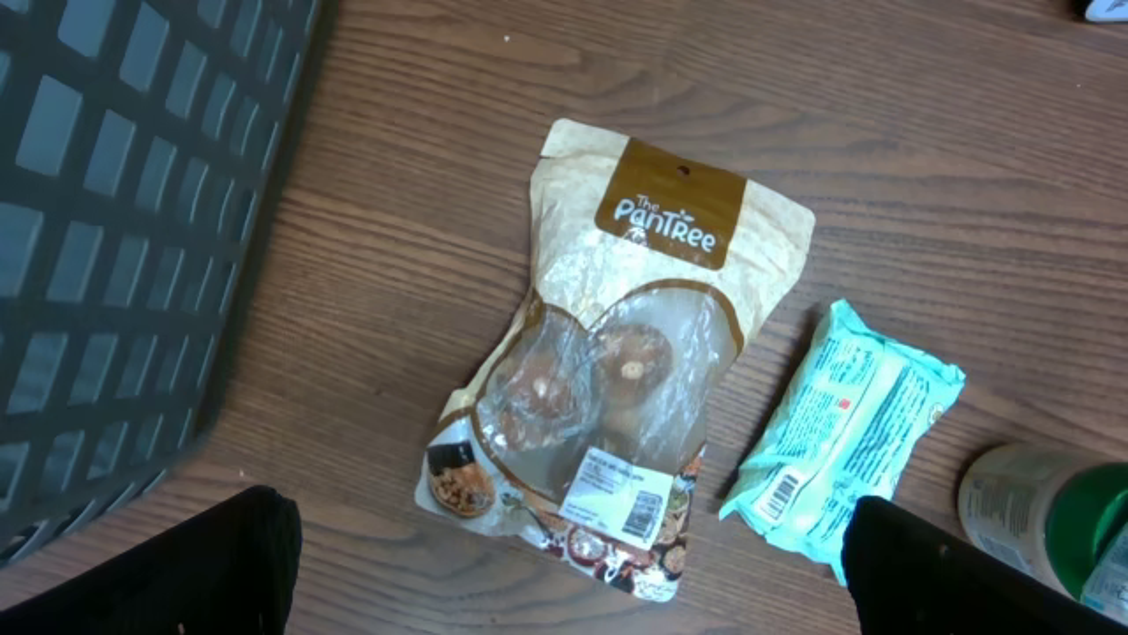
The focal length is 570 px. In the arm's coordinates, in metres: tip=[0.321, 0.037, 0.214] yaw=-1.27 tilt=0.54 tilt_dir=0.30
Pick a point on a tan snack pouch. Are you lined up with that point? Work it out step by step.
Tan snack pouch: at (561, 461)
Where the gripper would land: (564, 418)
Error right in the picture ≈ -0.001 m
Error up in the picture ≈ -0.021 m
Picture right, in the arm's axes = (cos(yaw), sin(yaw)) = (cos(-1.27), sin(-1.27)) = (0.296, -0.955)
Picture up, in the arm's axes = (-sin(yaw), cos(yaw)) = (0.955, 0.296)
Move = error right · picture right + error up · picture up = -0.001 · (0.296, -0.955) + (-0.021) · (0.955, 0.296) = (-0.020, -0.005) m
Goal = tip + move = (0.321, 0.037) + (-0.020, -0.005) = (0.301, 0.032) m
Distance to move = √((-0.020)² + (-0.005)²) = 0.021 m
Lined up (within 0.02 m)? 0.021 ≥ 0.02, so no
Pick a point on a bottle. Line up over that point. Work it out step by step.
Bottle: at (1044, 496)
Where the gripper would land: (564, 418)
Error right in the picture ≈ 0.217 m
Error up in the picture ≈ -0.031 m
Picture right, in the arm's axes = (cos(yaw), sin(yaw)) = (cos(-1.27), sin(-1.27)) = (0.296, -0.955)
Picture up, in the arm's axes = (-sin(yaw), cos(yaw)) = (0.955, 0.296)
Move = error right · picture right + error up · picture up = 0.217 · (0.296, -0.955) + (-0.031) · (0.955, 0.296) = (0.035, -0.216) m
Goal = tip + move = (0.321, 0.037) + (0.035, -0.216) = (0.356, -0.179) m
Distance to move = √(0.035² + (-0.216)²) = 0.219 m
Lined up before moving (within 0.02 m)? 0.219 ≥ 0.02, so no
